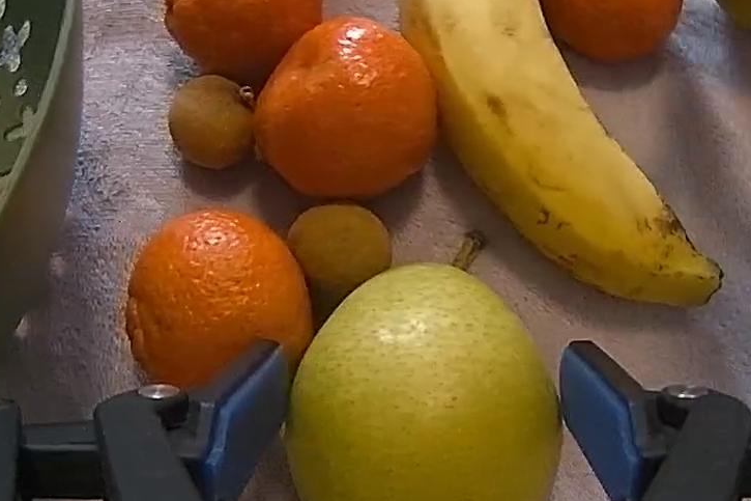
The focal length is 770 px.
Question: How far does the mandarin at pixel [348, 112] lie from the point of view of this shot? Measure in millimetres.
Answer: 179 millimetres.

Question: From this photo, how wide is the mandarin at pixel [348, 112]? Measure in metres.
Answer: 0.043 metres.

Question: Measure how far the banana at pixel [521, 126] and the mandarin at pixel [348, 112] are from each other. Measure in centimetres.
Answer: 4.2 centimetres.

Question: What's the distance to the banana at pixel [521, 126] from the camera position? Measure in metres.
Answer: 0.185 metres.

